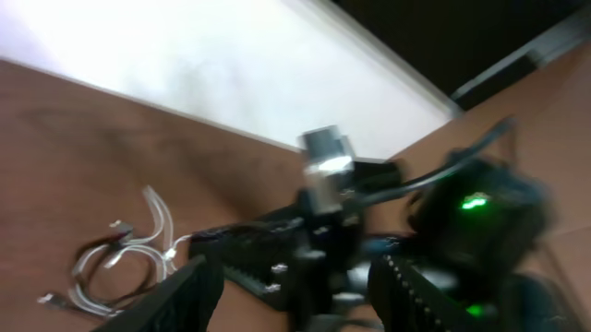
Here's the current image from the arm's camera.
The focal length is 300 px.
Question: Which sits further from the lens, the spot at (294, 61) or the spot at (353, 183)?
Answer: the spot at (294, 61)

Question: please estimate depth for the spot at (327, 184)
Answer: 6.4 inches

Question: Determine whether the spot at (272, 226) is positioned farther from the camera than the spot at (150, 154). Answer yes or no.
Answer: no

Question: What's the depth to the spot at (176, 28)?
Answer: 20.0 inches

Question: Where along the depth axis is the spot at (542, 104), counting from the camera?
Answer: 30.5 inches

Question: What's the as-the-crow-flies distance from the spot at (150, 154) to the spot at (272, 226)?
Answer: 19.0 inches

